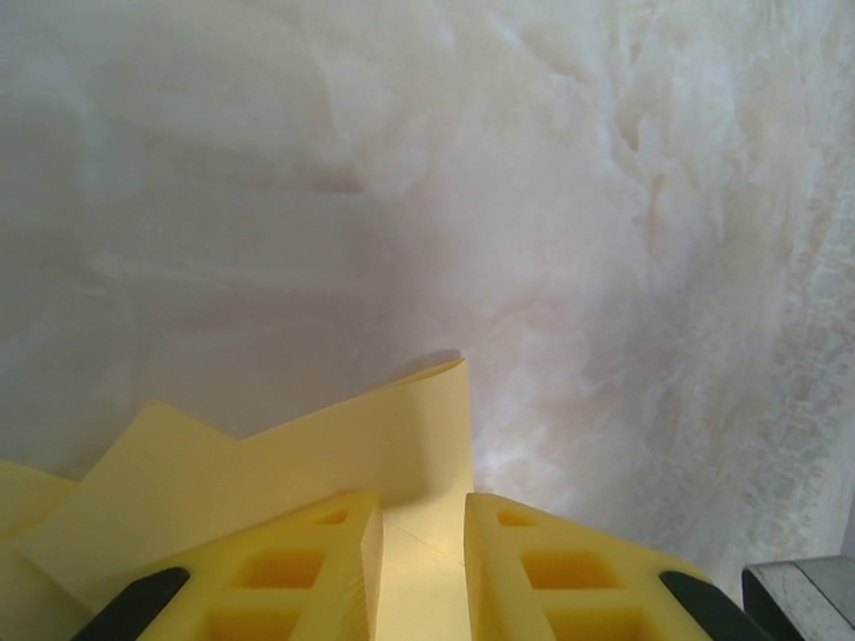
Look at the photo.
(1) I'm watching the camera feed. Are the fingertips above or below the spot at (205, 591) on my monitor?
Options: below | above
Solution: above
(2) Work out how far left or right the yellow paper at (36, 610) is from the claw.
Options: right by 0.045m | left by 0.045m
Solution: left by 0.045m
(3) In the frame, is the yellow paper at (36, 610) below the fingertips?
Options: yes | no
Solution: yes
